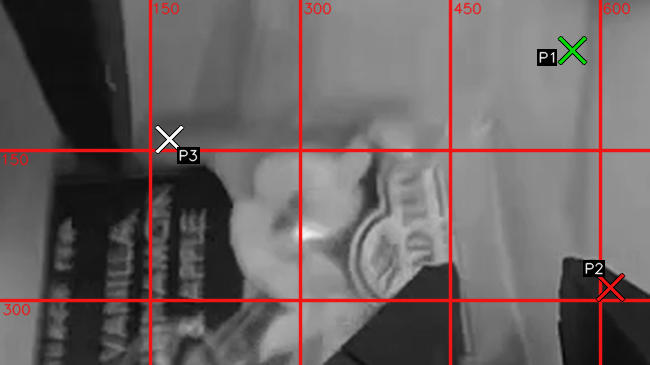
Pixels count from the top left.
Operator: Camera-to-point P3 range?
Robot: 5.2 inches.
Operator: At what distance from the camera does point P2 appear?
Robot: 3.5 inches.
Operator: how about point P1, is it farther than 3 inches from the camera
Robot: Yes.
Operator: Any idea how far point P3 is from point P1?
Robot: 3.0 inches.
